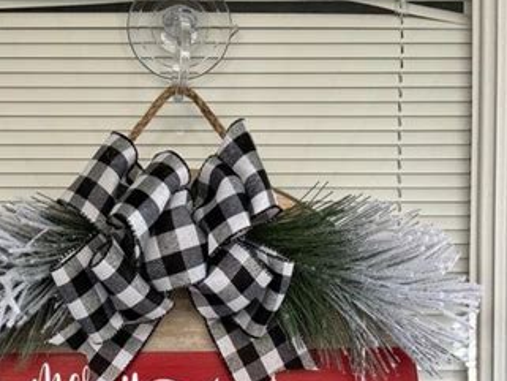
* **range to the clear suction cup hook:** 117.5 centimeters
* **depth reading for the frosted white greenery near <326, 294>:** 112.5 centimeters
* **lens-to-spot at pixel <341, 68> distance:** 120.7 centimeters
